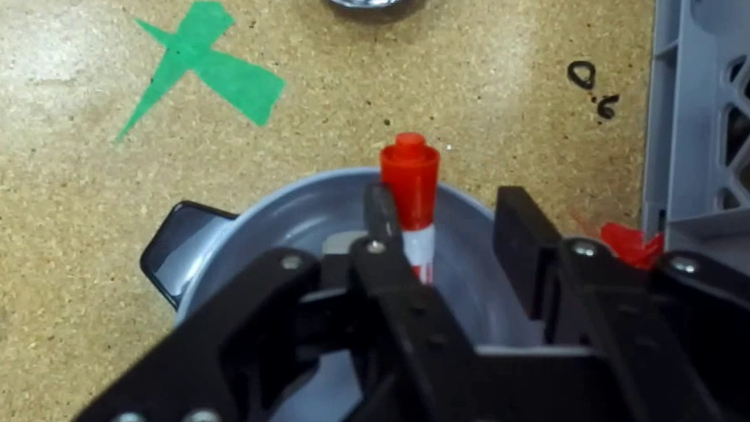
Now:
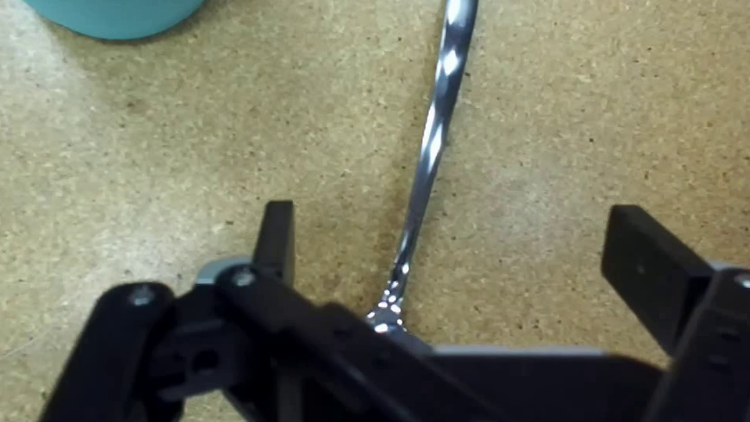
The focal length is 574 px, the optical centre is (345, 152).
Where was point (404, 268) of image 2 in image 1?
out of view
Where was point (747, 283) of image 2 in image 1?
on the gripper
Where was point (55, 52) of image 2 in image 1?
out of view
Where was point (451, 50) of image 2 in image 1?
out of view
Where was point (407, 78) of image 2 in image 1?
out of view
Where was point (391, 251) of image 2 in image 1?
out of view
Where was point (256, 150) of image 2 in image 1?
out of view
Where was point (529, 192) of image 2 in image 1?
out of view
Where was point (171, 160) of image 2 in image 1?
out of view
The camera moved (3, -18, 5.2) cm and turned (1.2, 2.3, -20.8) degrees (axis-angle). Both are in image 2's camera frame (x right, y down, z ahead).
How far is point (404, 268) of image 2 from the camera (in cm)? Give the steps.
Same point in image 1: out of view, so can't triangulate
Depth by eye: about 22.5 cm
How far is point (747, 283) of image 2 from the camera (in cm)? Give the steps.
Same point in image 1: it moves with the camera, so can't triangulate
Depth by eye: about 11.4 cm
